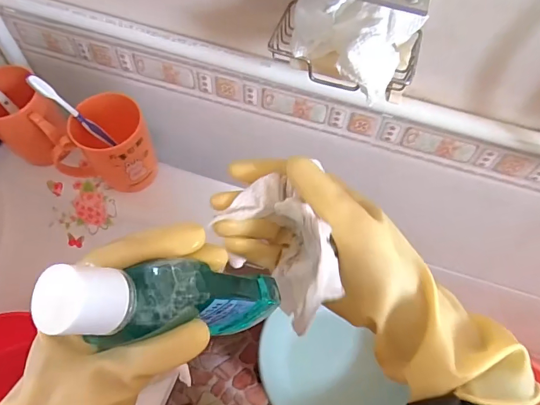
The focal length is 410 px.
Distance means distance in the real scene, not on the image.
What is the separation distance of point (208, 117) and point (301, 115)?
22.9 cm

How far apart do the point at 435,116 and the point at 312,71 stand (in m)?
0.17

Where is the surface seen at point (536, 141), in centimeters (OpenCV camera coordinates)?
(30.2, -6.9, 46.5)

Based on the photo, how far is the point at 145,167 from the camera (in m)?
0.52

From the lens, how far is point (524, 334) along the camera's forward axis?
138.6cm

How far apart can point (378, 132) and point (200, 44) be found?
26.5 centimetres

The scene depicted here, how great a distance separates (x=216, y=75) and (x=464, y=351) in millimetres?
466

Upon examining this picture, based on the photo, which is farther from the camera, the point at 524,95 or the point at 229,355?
the point at 229,355

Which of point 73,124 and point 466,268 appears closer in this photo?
point 73,124

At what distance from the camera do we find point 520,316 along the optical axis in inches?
53.43

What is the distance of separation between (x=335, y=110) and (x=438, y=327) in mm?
366

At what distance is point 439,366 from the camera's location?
0.26 metres

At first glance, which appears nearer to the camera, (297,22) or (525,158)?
(297,22)

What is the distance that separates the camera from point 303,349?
0.99 m

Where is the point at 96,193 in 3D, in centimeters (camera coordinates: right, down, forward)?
(-23.5, -1.2, 55.7)

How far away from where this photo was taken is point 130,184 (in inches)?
20.74

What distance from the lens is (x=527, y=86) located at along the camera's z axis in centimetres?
45.4

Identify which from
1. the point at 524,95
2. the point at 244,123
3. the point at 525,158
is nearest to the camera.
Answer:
the point at 524,95

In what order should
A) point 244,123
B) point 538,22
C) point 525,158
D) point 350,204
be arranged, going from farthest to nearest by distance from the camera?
point 244,123 → point 525,158 → point 538,22 → point 350,204

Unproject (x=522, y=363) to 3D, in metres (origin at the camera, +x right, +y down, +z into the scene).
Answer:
(0.158, 0.101, 0.257)

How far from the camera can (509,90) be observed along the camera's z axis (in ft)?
1.52

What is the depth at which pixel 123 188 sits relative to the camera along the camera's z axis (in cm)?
52.8

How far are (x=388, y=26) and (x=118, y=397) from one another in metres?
0.36
